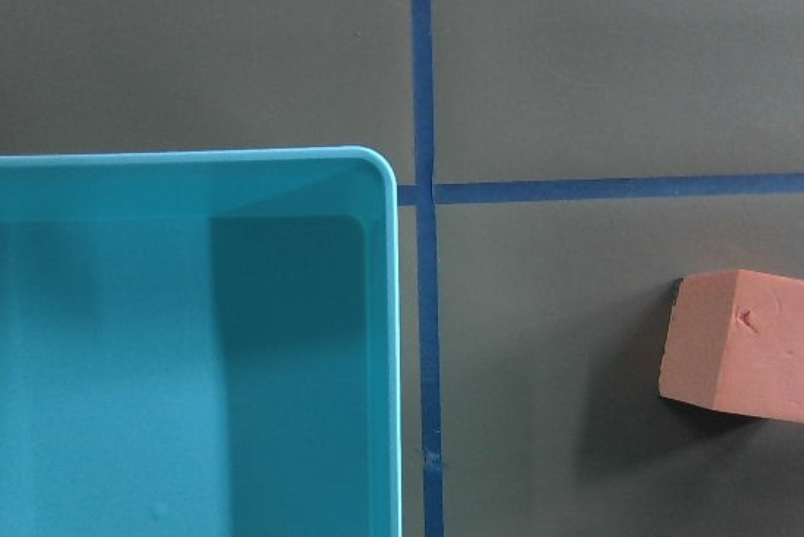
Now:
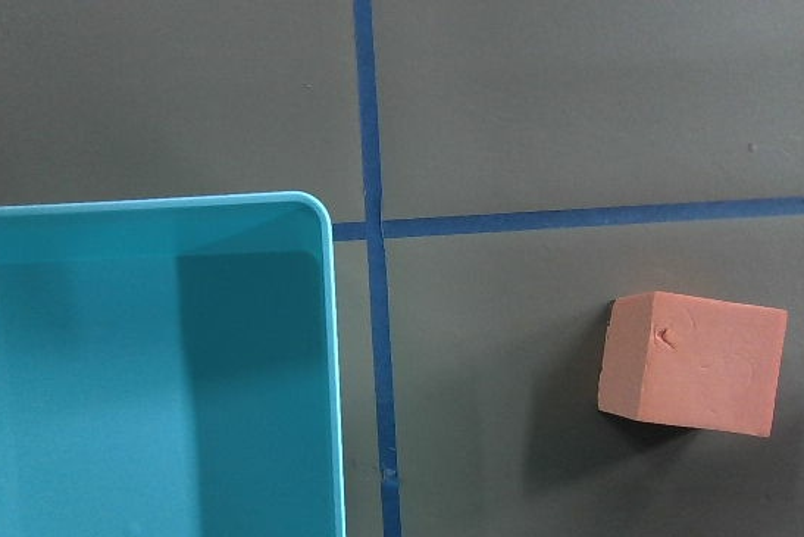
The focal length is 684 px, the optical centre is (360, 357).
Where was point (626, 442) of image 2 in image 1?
[687, 430]
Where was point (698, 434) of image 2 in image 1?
[767, 424]
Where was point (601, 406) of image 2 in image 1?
[663, 392]
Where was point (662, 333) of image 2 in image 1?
[744, 315]
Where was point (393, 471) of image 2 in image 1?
[436, 455]
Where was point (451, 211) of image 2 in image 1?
[509, 175]
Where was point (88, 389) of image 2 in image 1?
[112, 359]
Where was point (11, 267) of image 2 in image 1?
[29, 224]
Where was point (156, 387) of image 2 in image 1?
[185, 359]
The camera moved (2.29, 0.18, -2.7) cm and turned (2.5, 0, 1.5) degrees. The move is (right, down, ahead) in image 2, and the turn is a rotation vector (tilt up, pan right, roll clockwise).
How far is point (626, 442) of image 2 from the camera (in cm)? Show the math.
Same point in image 1: (687, 430)
Lens distortion: small
Corrected for the turn = (687, 430) rotated by (-2.5, 0, -1.5) degrees = (691, 452)
Disparity in x = 691 - 626 = 65 px
Pixels from centre = 691 - 360 = 331 px
Depth = (focal length * move right - pixels from centre * move ahead) / disparity = (684 * 2.29 - 331 * (-2.7)) / 65 = (1566.36 - (-893.7)) / 65 = 2460.06 / 65 = 37.8 cm
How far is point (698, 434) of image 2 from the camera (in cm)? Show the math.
Same point in image 1: (767, 424)
Lens distortion: small
Corrected for the turn = (767, 424) rotated by (-2.5, 0, -1.5) degrees = (771, 444)
Disparity in x = 771 - 698 = 73 px
Pixels from centre = 771 - 360 = 411 px
Depth = (focal length * move right - pixels from centre * move ahead) / disparity = (684 * 2.29 - 411 * (-2.7)) / 73 = (1566.36 - (-1109.7)) / 73 = 2676.06 / 73 = 36.7 cm
